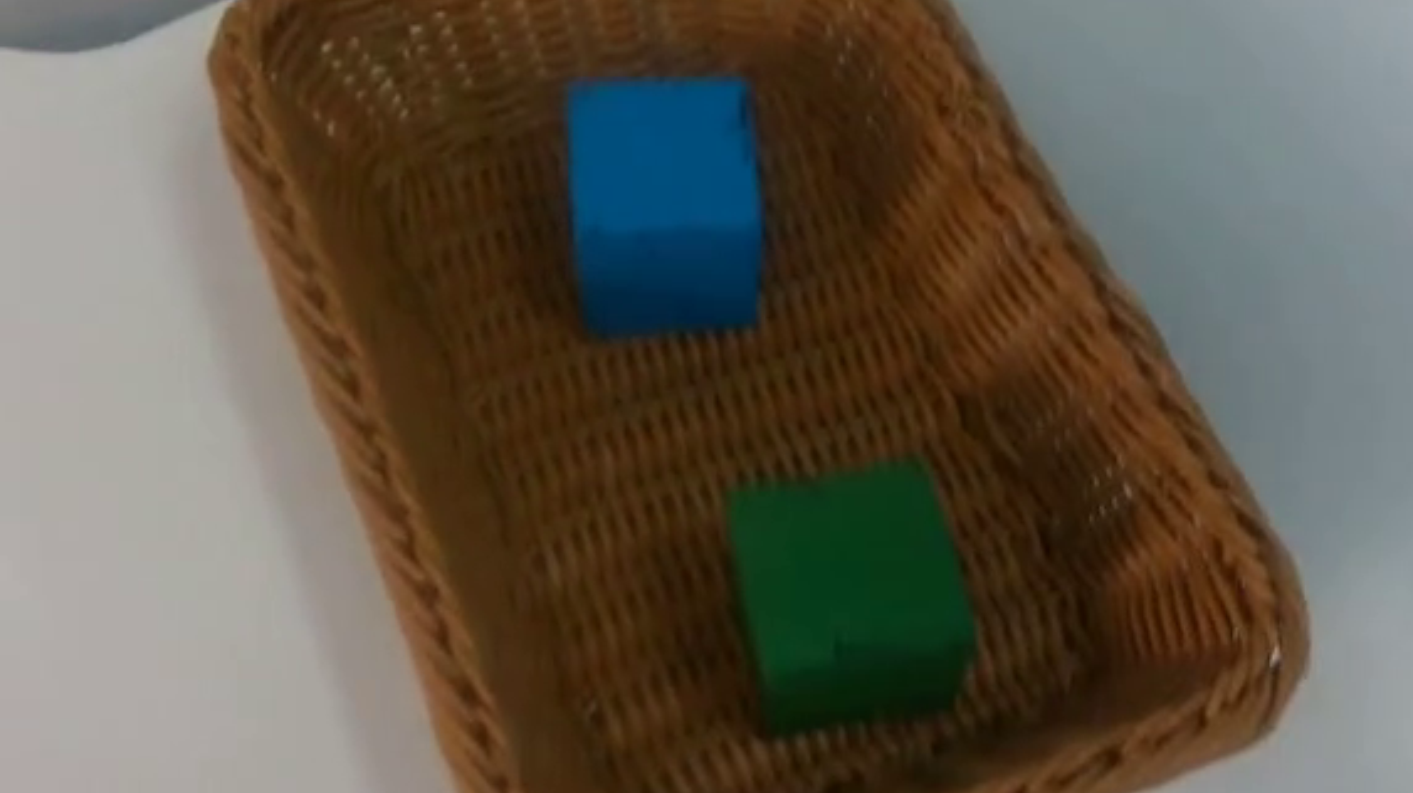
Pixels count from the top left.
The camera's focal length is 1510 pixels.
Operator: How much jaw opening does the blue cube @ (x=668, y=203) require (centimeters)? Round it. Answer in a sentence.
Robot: The width across the blue cube @ (x=668, y=203) works out to 5 cm.
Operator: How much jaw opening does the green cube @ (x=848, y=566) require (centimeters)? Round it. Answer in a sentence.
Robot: The width across the green cube @ (x=848, y=566) works out to 5 cm.
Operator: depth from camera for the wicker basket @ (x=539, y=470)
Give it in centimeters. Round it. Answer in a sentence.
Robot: From where the picture was taken, the wicker basket @ (x=539, y=470) is about 41 cm away.
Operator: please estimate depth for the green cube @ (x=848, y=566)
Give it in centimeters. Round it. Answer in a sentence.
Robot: The distance from the camera to the green cube @ (x=848, y=566) is 35 cm.
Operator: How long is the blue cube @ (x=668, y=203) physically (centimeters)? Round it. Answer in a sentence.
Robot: The true length of the blue cube @ (x=668, y=203), not its pixel size, is 7 cm.
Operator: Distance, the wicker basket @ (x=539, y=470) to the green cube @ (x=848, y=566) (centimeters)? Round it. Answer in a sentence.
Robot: The wicker basket @ (x=539, y=470) and the green cube @ (x=848, y=566) are 11 cm apart.
